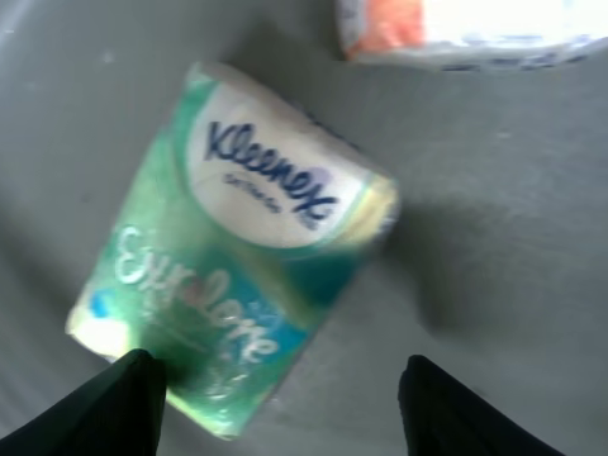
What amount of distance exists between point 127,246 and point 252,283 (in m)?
0.030

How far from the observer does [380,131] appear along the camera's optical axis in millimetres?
101

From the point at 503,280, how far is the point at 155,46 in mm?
107

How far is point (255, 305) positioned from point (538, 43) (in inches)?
2.80

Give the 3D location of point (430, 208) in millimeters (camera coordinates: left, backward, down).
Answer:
(-31, -105, -5)

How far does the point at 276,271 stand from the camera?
8.5 centimetres

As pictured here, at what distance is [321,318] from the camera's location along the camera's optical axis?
0.087 meters

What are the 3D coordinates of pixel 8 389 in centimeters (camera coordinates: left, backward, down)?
(11.0, -14.4, 6.0)

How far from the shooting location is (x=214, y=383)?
0.093m

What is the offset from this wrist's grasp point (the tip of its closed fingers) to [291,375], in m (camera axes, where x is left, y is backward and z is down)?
(-0.003, -0.029, 0.010)

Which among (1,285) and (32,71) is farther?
(1,285)

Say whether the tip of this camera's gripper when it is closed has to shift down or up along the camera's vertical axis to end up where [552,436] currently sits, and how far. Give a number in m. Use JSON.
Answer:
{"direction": "down", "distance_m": 0.022}

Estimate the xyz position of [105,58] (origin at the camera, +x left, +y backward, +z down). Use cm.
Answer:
(5.3, -10.7, -4.5)

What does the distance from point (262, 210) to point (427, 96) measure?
0.048 m

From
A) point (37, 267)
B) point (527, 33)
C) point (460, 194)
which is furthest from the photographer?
point (37, 267)

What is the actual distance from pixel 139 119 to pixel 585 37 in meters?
0.099

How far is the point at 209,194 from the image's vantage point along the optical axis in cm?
8.5

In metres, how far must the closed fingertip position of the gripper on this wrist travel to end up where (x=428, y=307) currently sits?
0.045

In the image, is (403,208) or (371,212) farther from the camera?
(403,208)

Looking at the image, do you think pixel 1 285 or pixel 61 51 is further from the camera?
pixel 1 285

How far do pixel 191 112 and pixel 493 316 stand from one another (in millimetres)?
89

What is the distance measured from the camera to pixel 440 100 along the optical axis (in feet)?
0.320

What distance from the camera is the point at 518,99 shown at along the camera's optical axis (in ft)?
0.312

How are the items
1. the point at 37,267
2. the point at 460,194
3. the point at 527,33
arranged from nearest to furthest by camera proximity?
the point at 527,33 → the point at 460,194 → the point at 37,267

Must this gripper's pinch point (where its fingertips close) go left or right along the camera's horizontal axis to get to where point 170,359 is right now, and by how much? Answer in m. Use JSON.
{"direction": "left", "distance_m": 0.024}

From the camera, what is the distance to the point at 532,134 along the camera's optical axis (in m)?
0.097

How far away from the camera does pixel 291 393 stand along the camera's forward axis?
125 mm
